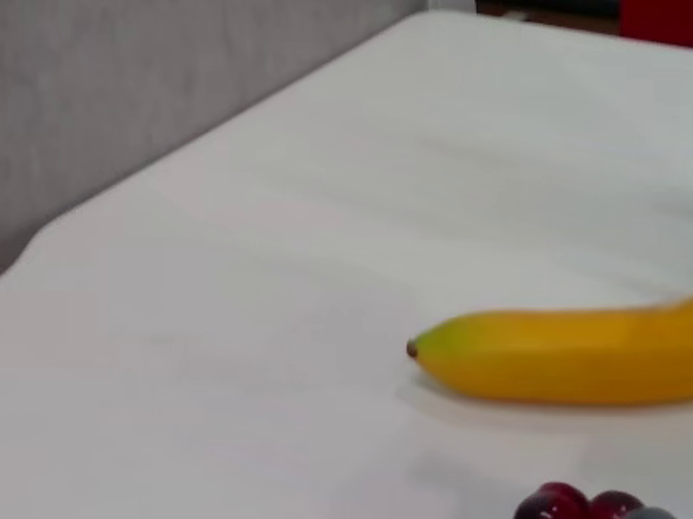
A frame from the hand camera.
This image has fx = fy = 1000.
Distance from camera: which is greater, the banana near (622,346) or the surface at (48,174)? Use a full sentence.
Measured from the camera, the farther of the banana near (622,346) and the surface at (48,174) is the surface at (48,174).
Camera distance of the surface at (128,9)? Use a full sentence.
The distance between the lens and the surface at (128,9) is 62.0 centimetres.
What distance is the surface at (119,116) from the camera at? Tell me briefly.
The depth of the surface at (119,116) is 63.9 centimetres.
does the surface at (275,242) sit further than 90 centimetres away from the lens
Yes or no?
no
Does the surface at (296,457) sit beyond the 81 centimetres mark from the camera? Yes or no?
no
